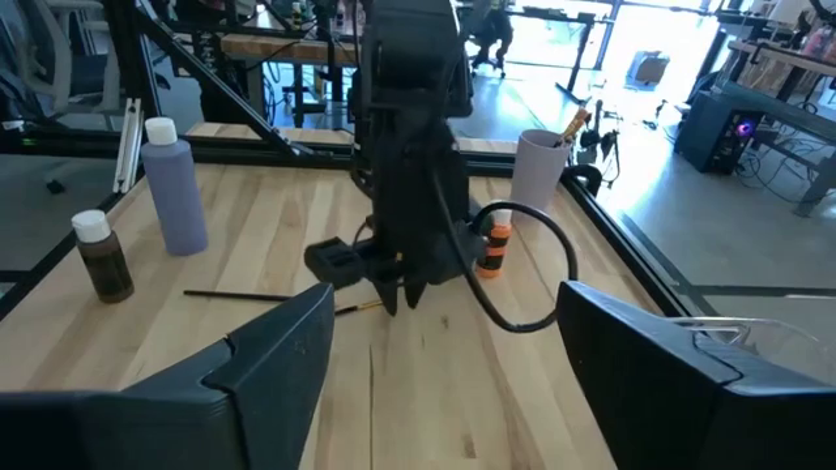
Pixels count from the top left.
the orange bottle at (489, 266) depth along approach from the gripper tips: 15.3 inches
the orange bottle at (489, 266) left-right relation to gripper: right
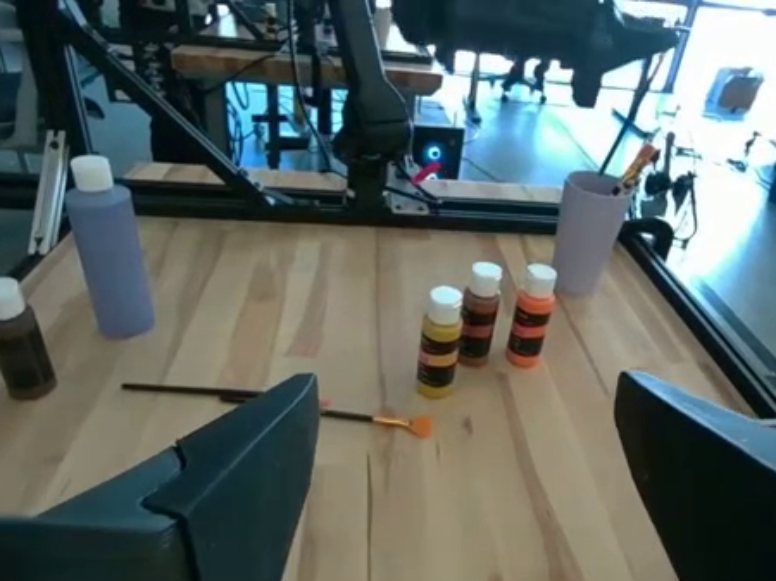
the brush at (418, 424) depth along approach from the gripper tips: 12.0 inches
the orange bottle at (537, 300) left-right relation to gripper: right
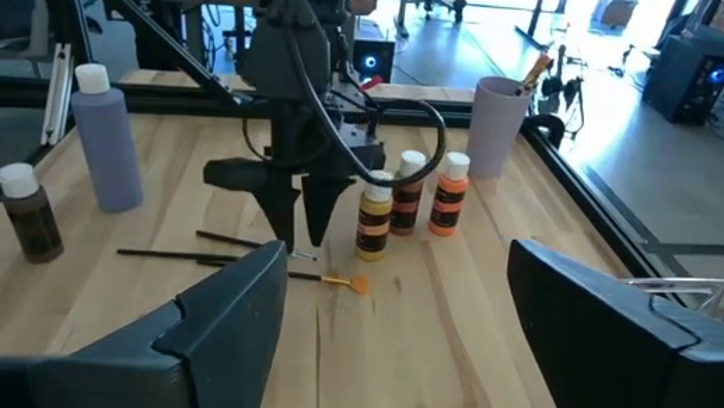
the small brown bottle at (24, 198) depth along approach from the gripper tips: 11.1 inches
the orange bottle at (454, 174) left-right relation to gripper: right
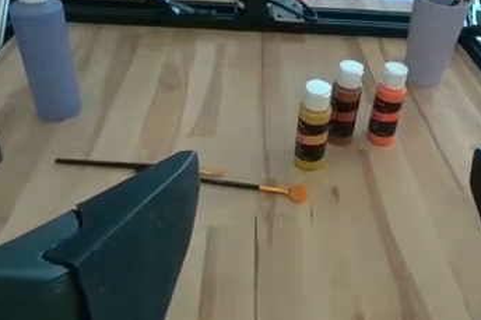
the brush at (295, 192) depth along approach from the gripper tips: 12.0 inches
the brush at (295, 192) left-right relation to gripper: left
